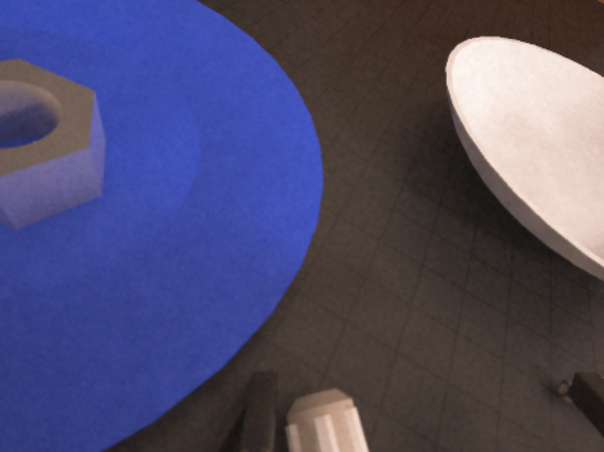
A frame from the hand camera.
my fingertips and the bowl at (x=596, y=174): how far apart?
About 19.0 cm.
How far forward along the gripper's pointing direction does the plate at (x=94, y=277) sit relative to the gripper's fingertips?
About 1.2 cm.
With depth held fixed, what translation aligns the gripper with the plate at (x=94, y=277)?
8.5 cm left, 2.4 cm up.
Give the horizontal offset in the image from the fingertips to the spot at pixel (x=522, y=339).
4.9 cm right.
How far forward along the gripper's pointing direction does the spot at pixel (x=334, y=292) sit relative to the gripper's fingertips?
About 3.0 cm.
Does the TCP fall short of the spot at pixel (x=374, y=31) after 30 cm along its heading?
No.
Measure how far the spot at pixel (x=374, y=31) sits above or below the gripper's centerline in the wrist view.
10.3 cm up.
Teleop check: in the wrist view, should I jog up or down to line up with the spot at pixel (x=334, y=292), and how far?
0.7 cm up.
